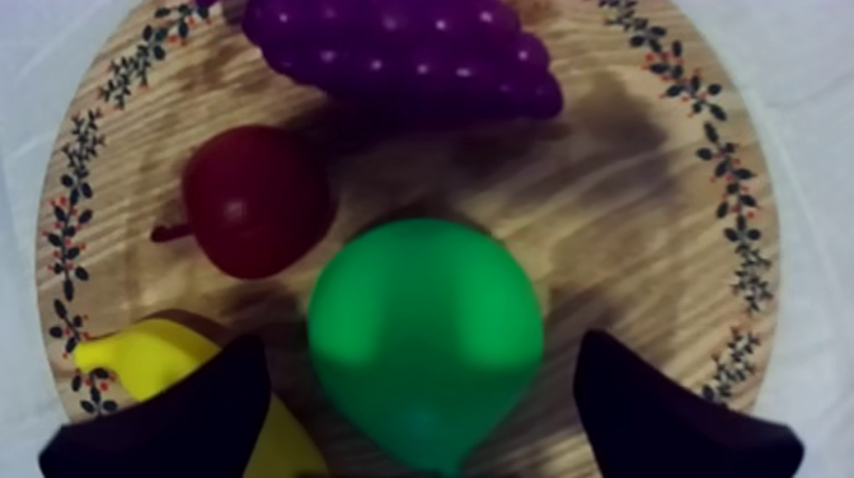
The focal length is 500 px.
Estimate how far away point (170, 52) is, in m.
0.16
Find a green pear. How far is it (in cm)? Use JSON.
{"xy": [426, 338], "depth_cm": 12.1}
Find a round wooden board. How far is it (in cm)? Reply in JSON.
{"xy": [634, 191], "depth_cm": 17.5}
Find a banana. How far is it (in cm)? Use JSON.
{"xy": [140, 364], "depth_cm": 13.9}
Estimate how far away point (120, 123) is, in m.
0.16
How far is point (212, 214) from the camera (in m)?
0.13
